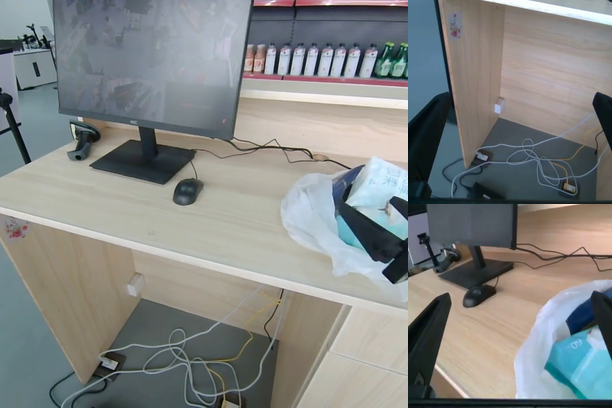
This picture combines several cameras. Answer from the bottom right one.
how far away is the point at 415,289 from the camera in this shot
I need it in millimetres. approximately 622 millimetres
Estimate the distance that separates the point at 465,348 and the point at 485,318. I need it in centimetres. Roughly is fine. approximately 9 centimetres
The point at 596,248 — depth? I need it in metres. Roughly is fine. approximately 0.53 metres
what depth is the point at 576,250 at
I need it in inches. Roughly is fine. approximately 23 inches
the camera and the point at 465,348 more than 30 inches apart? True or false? false
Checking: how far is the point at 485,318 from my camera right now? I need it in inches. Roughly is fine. approximately 15 inches
